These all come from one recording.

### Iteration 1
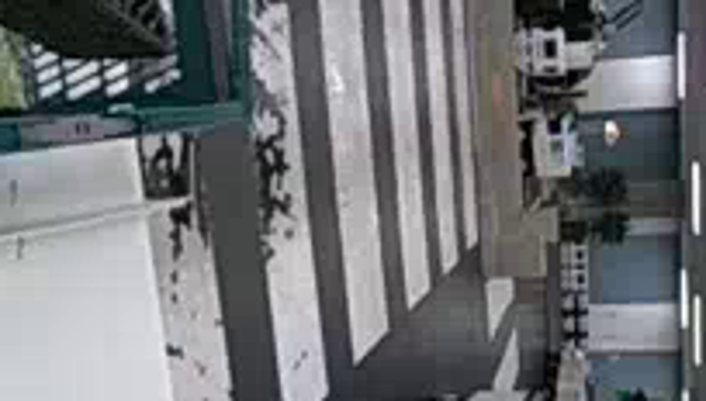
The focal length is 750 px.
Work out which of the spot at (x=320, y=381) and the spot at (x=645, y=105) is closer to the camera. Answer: spot at (x=320, y=381)
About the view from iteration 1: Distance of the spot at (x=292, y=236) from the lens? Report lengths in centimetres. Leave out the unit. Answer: 277

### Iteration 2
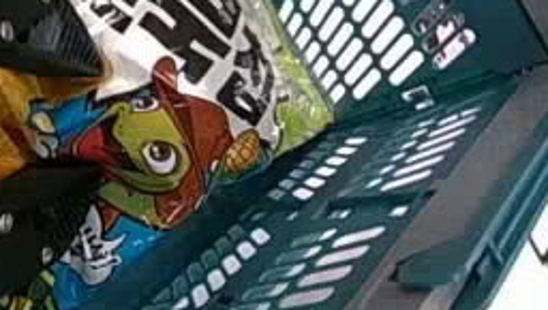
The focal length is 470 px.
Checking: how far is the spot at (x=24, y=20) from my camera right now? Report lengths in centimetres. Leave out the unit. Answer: 13
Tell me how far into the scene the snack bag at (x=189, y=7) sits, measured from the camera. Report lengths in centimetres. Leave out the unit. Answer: 20
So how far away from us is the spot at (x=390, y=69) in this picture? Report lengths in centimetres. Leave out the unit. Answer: 31
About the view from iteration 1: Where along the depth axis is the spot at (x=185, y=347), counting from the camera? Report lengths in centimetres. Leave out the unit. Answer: 206
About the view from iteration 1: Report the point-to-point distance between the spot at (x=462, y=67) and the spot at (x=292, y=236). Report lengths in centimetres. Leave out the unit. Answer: 367

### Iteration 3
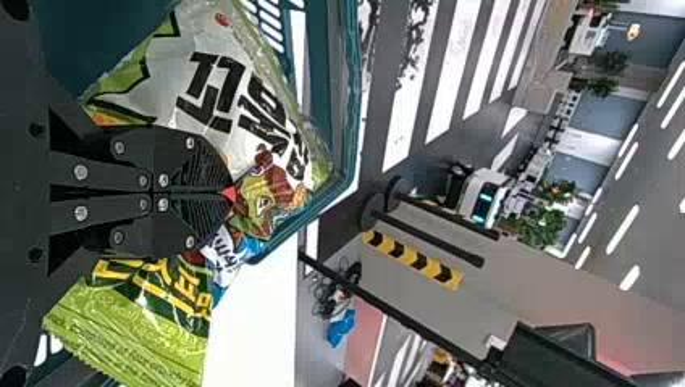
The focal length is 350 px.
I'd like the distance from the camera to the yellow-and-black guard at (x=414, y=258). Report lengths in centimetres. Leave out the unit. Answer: 255
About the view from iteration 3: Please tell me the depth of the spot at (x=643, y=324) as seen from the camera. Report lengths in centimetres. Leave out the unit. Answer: 223
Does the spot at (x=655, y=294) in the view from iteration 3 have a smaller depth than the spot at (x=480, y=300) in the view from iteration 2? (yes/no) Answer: No
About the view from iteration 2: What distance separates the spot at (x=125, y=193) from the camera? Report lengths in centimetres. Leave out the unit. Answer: 20
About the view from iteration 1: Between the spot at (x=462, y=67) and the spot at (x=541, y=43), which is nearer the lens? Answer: spot at (x=462, y=67)
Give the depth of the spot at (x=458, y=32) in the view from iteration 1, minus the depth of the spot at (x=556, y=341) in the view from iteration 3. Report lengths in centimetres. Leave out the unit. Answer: 455
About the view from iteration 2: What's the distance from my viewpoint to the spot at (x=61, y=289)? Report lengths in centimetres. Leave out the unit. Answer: 21
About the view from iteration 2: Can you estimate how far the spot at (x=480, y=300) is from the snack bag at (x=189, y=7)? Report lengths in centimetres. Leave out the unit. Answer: 16
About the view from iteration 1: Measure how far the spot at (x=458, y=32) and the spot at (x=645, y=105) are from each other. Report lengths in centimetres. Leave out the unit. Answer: 791
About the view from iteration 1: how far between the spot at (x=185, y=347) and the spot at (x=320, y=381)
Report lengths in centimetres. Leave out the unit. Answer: 96
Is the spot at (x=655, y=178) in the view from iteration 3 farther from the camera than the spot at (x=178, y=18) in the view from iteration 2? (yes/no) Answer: Yes
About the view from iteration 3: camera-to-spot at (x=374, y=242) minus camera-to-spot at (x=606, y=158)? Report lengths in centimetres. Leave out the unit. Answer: -876
